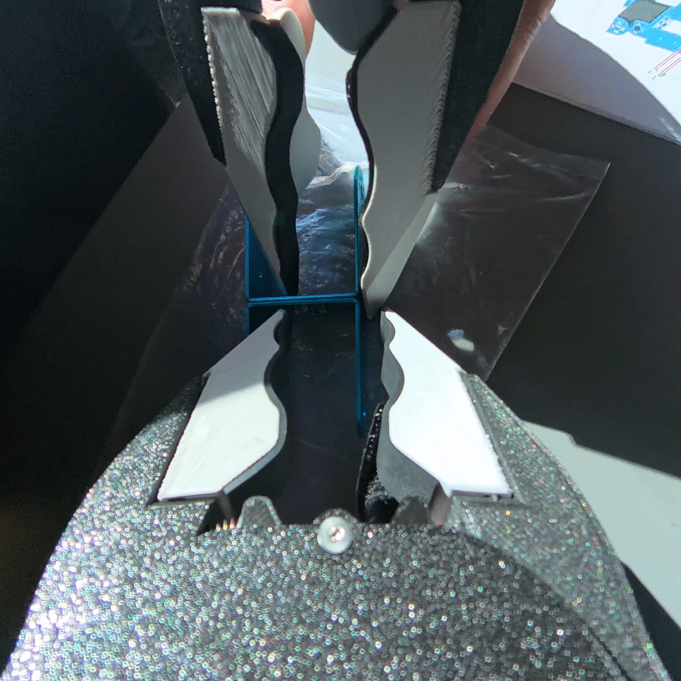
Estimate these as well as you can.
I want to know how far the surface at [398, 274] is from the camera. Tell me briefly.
About 12.2 cm.
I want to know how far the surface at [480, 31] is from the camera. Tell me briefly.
About 6.9 cm.
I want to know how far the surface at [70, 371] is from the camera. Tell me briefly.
About 20.0 cm.
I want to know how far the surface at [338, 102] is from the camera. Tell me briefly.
About 16.3 cm.
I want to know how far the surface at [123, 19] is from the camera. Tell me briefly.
About 19.4 cm.
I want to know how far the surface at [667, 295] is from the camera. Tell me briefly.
About 12.7 cm.
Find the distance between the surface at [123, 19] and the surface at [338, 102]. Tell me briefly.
I'd say 16.2 cm.
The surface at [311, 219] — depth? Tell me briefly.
Roughly 16.4 cm from the viewpoint.
